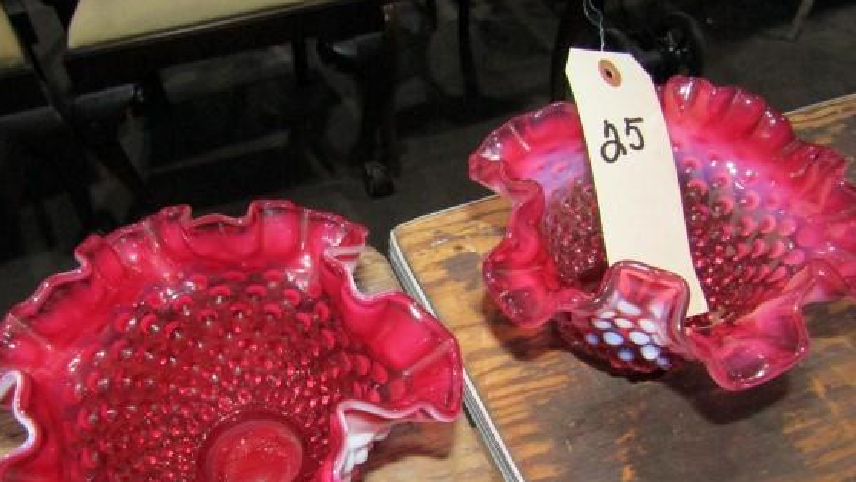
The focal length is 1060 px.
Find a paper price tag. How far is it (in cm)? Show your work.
Location: (631, 166)
Edges: (594, 52), (689, 313)
Apparent size = sqrt((689 - 594)**2 + (313 - 52)**2) = 278 px
Actual size ~ 12.7 cm
Depth = focal length * actual size / apparent size = 1060 * 12.7 / 278 = 48.4 cm
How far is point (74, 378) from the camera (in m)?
0.47
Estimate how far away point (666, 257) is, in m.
0.49
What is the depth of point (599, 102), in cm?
47.9
